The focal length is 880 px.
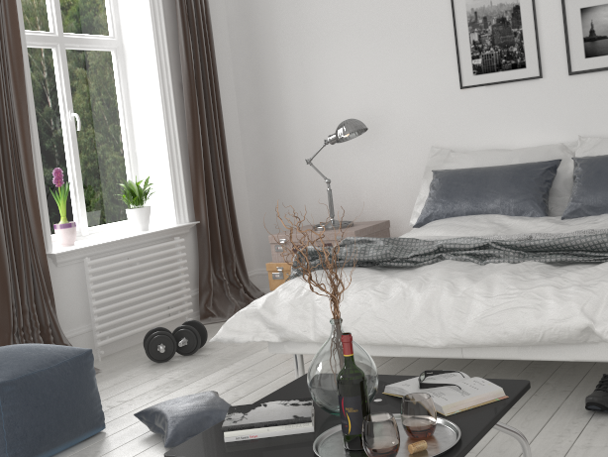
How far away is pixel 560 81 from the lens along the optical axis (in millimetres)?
5382

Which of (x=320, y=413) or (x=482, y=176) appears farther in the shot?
(x=482, y=176)

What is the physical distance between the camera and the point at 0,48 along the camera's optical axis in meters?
4.69

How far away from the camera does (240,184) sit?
663cm

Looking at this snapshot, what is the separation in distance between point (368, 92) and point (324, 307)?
8.73 feet

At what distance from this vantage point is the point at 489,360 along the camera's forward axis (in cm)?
421

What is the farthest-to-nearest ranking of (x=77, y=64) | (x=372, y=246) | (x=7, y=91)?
(x=77, y=64), (x=7, y=91), (x=372, y=246)

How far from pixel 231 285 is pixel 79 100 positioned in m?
1.64

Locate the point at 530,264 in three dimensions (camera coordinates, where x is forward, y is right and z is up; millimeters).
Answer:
(3622, 936, -147)

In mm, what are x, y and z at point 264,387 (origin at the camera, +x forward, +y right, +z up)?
(4231, -185, -752)

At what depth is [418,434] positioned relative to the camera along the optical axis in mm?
2345

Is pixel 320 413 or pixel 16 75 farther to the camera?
pixel 16 75

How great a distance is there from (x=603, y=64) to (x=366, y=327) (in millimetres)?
2640

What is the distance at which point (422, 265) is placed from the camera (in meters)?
4.00

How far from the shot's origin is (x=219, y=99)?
6278 millimetres

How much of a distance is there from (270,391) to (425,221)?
5.27 feet

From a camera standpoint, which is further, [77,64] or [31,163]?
[77,64]

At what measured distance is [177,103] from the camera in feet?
19.8

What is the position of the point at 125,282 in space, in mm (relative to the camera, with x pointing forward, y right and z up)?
(5539, -1115, -331)

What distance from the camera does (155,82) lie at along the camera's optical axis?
596 cm

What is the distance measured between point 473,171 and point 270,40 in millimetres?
2002

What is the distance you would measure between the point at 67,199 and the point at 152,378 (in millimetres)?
1543

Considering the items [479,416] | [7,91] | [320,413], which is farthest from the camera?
[7,91]
